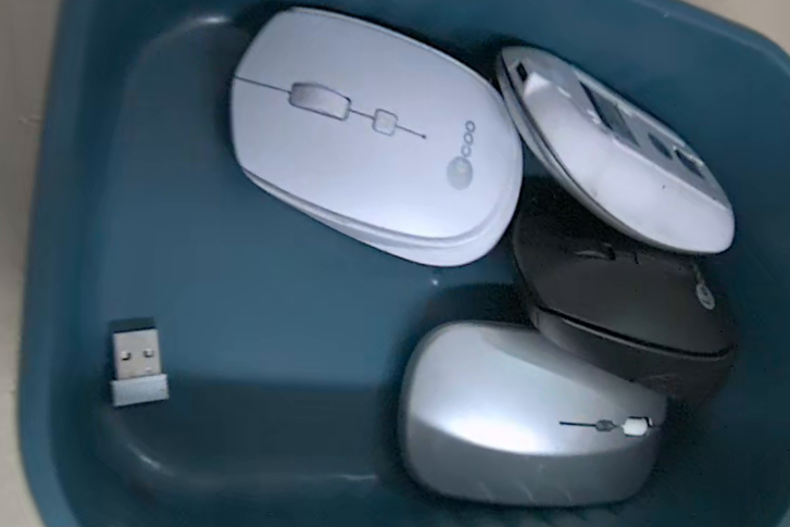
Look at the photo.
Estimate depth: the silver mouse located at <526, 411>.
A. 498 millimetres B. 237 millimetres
B.

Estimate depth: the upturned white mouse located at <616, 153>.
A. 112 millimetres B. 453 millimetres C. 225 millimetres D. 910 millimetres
C.

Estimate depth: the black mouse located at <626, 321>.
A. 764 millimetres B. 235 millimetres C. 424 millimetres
B.

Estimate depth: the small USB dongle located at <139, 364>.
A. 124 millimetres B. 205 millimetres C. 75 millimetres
B.

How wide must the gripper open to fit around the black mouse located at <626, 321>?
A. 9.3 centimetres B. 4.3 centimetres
B.

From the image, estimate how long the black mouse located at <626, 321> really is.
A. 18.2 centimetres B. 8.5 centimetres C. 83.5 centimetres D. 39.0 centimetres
B.

